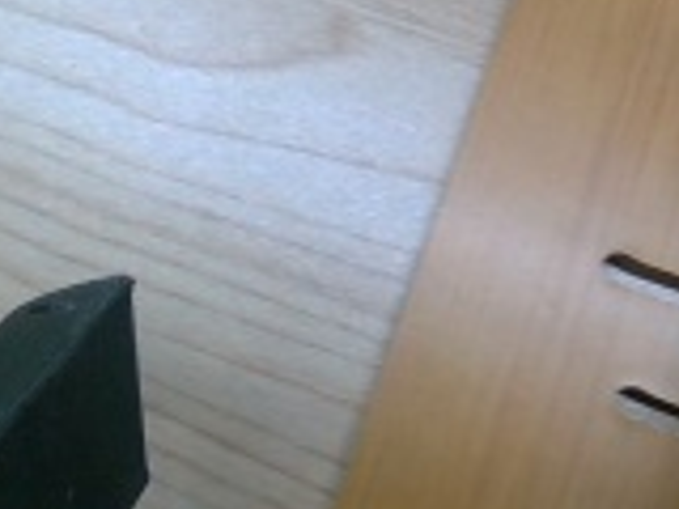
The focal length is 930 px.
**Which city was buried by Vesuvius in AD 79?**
Pompeii was buried by the eruption of Vesuvius in AD 79, along with nearby Herculaneum.

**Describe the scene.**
A pale surface with wavy wood grain fills the left and middle of the view, and a warmer tan wooden piece with two dark slots runs along the right. A dark, angular object, possibly part of the gripper, pokes in at the lower left. The picture is rather blurry.

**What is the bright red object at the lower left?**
The object at the lower left isn't bright red; it's a very dark, angular shape that may be part of the gripper.

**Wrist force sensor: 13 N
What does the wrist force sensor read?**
The wrist force sensor reads 13 N.

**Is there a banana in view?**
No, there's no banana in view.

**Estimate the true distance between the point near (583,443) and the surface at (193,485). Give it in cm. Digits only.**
4.8

